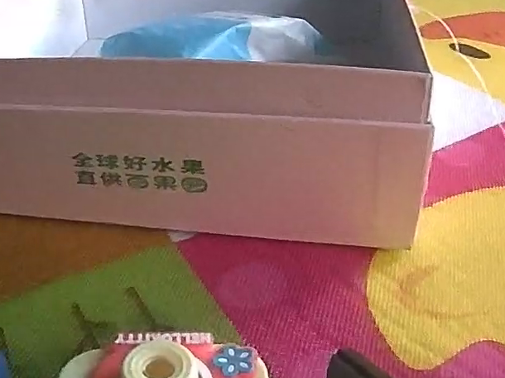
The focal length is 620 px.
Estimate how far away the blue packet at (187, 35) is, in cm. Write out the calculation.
Actual size ≈ 9.8 cm
Opposite edges: (113, 34), (322, 39)
Apparent size = √((322 - 113)² + (39 - 34)²) = 209 px
Distance from the camera = focal length · actual size / apparent size = 620 · 9.8 / 209 = 29.1 cm
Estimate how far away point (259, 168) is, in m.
0.205
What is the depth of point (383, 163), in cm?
19.3
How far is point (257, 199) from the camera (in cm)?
21.3
